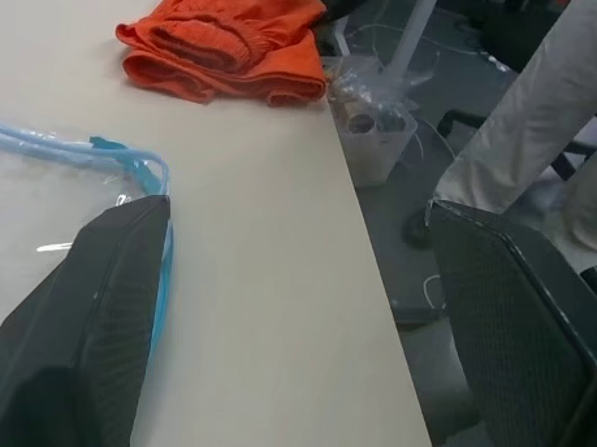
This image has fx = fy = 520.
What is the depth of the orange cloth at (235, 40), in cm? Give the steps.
Actual size ~ 18.1 cm
Edge pixels: (117, 36), (313, 43)
Size in pixels = sqrt((313 - 117)**2 + (43 - 36)**2) = 196 px
Depth = focal length * actual size / size in pixels = 520 * 18.1 / 196 = 48.0 cm
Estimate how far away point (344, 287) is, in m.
0.309
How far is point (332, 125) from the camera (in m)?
0.437
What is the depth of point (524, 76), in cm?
98.3
